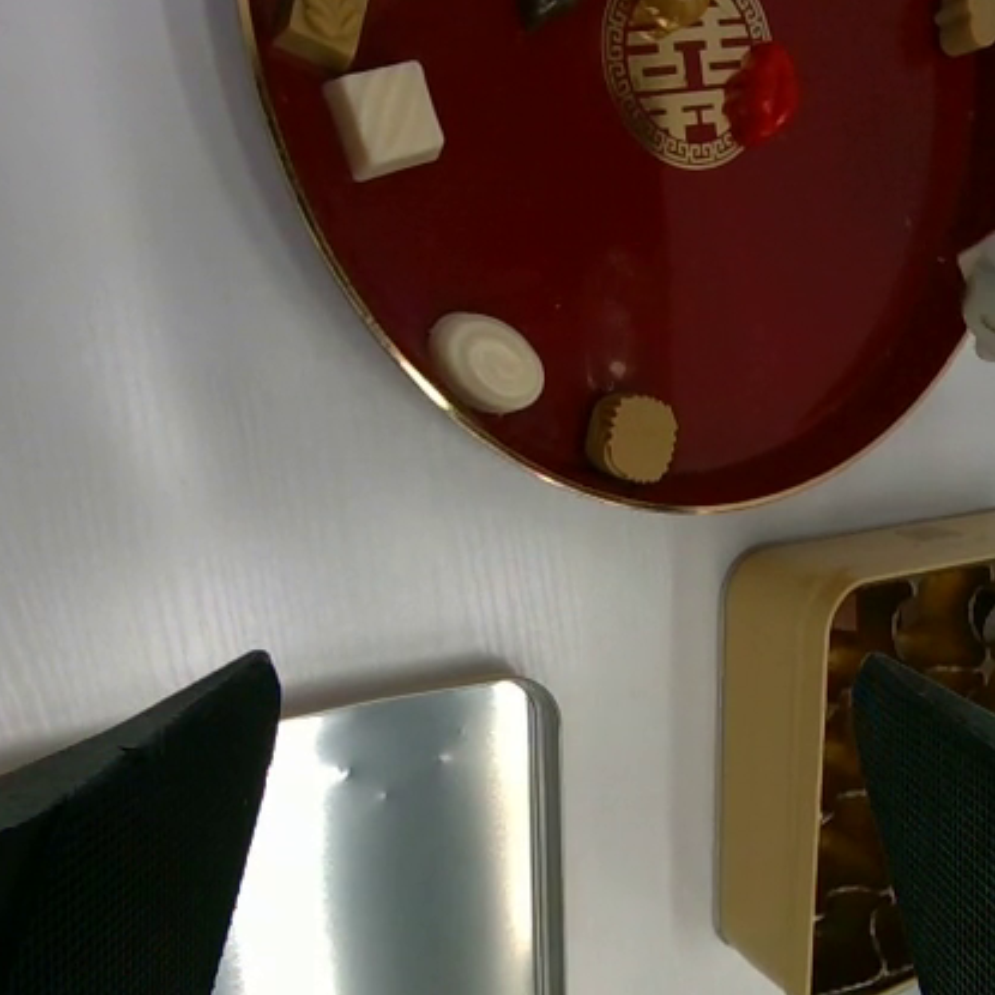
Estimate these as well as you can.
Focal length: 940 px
From the camera's perspective, if the gripper moves sideways to knock the cream square aside, is the gripper side farthest from the cream square its left or right? right
Would turning the camera to the left make the red plate @ (770, 291) drift toward the edge of the frame? yes
Pushing the red plate @ (770, 291) from its right side in the image, would it travel toward the edge or the middle of the photo? the middle
